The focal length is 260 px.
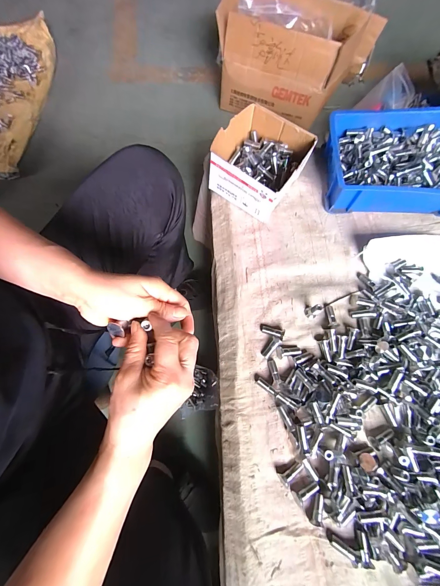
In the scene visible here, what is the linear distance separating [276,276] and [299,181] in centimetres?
21.5

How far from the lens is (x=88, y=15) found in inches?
50.87

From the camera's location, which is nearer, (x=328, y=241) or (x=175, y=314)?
(x=175, y=314)

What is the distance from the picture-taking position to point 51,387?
0.330 m

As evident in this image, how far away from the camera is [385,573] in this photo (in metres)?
0.326

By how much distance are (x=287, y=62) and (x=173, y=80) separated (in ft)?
1.738

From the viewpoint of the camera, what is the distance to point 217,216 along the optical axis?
0.490 m

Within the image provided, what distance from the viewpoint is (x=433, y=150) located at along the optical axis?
1.579ft

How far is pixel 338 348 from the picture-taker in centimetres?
40.8

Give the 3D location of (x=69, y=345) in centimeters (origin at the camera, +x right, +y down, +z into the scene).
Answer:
(-21.0, 7.3, 36.3)

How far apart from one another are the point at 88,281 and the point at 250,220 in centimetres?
31.8

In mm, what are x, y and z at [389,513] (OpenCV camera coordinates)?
(216, 281, 332)

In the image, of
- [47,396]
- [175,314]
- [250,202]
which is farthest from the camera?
[250,202]

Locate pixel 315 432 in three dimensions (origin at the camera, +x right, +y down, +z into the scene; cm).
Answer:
(13.3, 19.5, 36.4)

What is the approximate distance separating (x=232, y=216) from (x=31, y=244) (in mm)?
319

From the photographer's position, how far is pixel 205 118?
0.993 meters

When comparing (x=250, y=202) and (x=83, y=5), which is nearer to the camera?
(x=250, y=202)

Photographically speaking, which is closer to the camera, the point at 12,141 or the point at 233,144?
the point at 233,144

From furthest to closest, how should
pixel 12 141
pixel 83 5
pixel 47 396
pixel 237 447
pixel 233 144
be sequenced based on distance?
pixel 83 5
pixel 12 141
pixel 233 144
pixel 237 447
pixel 47 396

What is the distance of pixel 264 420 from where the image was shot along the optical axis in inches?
14.66

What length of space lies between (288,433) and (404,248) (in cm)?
38.0

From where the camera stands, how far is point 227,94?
0.931m

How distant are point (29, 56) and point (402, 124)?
1.385 metres
